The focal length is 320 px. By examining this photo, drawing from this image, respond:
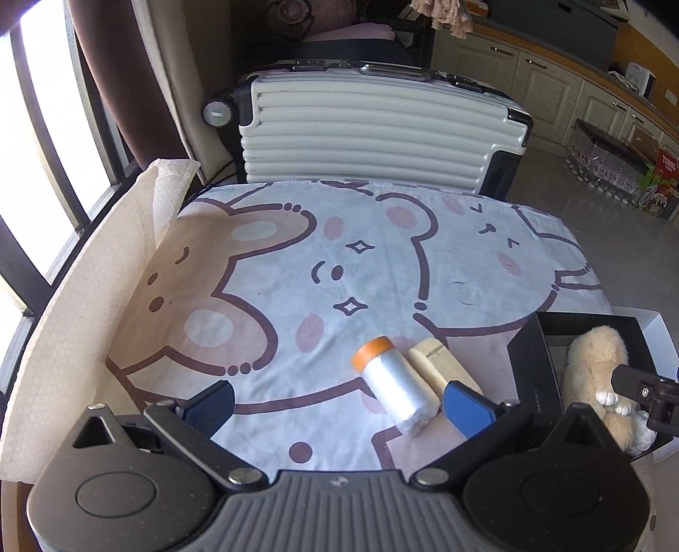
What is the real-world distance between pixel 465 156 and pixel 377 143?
153 mm

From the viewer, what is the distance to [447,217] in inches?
18.61

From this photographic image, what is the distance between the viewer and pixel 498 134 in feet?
1.368

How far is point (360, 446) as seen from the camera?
0.901ft

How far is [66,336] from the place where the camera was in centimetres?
21.5

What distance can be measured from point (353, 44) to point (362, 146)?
28.6 cm

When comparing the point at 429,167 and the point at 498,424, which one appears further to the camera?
the point at 429,167

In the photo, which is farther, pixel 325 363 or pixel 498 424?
pixel 325 363

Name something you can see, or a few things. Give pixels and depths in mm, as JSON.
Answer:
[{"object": "cartoon-bear cloth", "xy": [296, 263], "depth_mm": 407}, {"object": "orange cap", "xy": [372, 352], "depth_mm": 290}, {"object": "paper towel sheet", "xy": [85, 297], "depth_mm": 243}, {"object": "white ribbed suitcase", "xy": [361, 140], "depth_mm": 456}, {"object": "beige block", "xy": [441, 369], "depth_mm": 277}]

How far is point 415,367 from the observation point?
0.983 ft

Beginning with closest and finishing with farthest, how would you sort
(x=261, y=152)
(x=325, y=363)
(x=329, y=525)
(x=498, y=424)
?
(x=329, y=525)
(x=498, y=424)
(x=325, y=363)
(x=261, y=152)

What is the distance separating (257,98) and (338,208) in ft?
0.723

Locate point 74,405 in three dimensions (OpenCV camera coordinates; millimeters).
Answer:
(-280, 101, 236)

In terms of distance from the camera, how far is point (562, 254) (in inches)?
17.67

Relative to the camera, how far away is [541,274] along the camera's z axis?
41.6 centimetres

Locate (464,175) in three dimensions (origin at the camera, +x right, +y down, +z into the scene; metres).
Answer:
(0.221, -0.237, 0.493)

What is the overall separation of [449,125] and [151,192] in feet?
1.480

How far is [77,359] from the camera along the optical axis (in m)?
0.235
